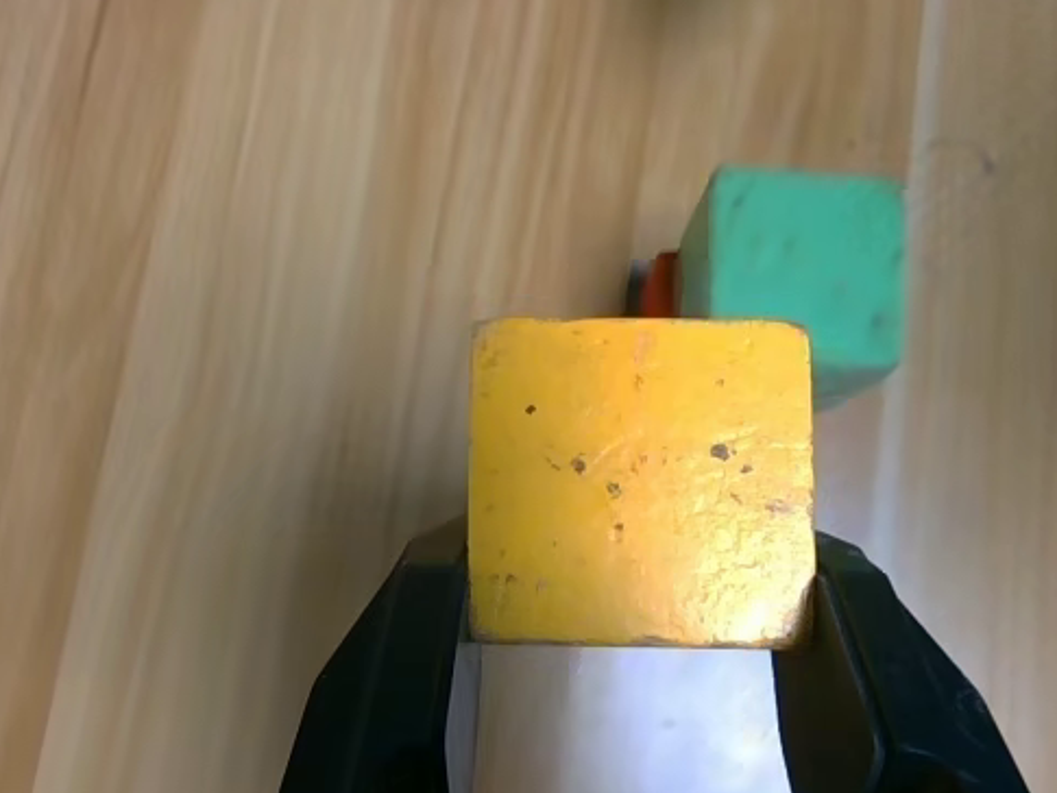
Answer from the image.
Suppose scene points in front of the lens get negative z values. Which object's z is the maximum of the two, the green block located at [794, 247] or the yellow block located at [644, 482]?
the yellow block
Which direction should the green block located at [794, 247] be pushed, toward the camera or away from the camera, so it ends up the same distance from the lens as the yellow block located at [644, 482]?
toward the camera
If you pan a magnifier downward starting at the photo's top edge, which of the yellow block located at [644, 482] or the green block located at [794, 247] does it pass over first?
the green block
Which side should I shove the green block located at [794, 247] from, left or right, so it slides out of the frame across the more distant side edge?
right
